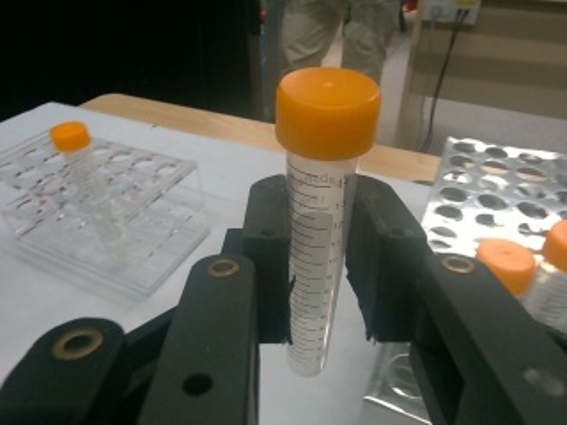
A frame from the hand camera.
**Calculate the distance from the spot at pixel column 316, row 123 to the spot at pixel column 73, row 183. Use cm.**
26.6 cm

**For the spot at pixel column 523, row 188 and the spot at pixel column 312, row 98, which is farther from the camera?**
the spot at pixel column 523, row 188

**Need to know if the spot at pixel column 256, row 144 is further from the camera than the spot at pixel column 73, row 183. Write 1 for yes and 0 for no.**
1

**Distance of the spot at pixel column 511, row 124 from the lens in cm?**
200.6 cm

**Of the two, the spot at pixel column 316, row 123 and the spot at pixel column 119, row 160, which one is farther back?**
the spot at pixel column 119, row 160

